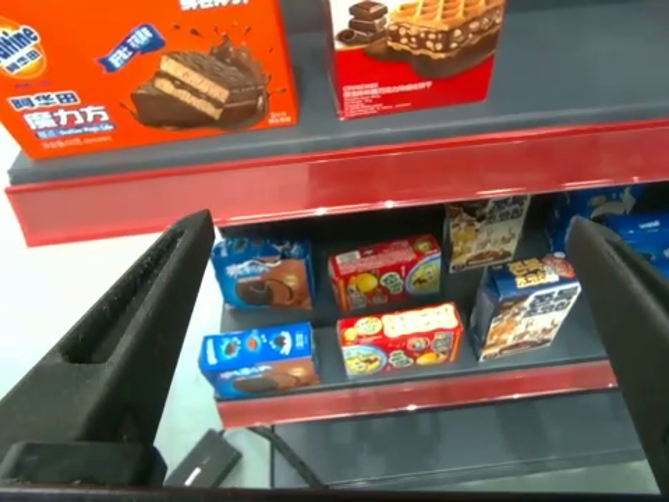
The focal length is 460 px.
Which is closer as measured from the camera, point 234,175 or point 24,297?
point 234,175

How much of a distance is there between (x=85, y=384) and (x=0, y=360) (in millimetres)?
1387

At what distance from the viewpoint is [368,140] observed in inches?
11.13

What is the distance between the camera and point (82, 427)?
0.232 ft

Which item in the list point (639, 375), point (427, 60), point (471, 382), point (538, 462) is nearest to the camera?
point (639, 375)

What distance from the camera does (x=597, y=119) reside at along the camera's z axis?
282mm

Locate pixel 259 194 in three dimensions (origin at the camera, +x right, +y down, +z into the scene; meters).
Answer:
(-0.045, -0.035, 0.288)

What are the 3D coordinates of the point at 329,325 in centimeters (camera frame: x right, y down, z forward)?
(-0.4, 10.4, 64.5)

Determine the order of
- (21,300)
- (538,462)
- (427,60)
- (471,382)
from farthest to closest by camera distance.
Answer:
(21,300), (538,462), (471,382), (427,60)

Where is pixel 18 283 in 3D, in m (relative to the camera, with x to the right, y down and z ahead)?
(-0.883, 0.092, 1.323)

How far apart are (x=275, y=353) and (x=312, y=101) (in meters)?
0.33

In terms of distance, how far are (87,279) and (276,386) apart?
37.72 inches

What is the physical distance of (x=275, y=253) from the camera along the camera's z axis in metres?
0.59

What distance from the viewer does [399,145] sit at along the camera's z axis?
0.911 ft

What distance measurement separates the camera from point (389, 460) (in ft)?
2.84

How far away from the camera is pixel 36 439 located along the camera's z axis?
0.224 feet

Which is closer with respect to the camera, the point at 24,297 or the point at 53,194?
the point at 53,194

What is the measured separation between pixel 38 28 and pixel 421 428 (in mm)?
865

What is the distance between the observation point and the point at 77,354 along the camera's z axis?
84 mm

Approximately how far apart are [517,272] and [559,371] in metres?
0.18

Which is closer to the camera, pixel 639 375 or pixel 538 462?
pixel 639 375

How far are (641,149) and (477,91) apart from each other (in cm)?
11.3

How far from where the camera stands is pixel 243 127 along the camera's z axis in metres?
0.29
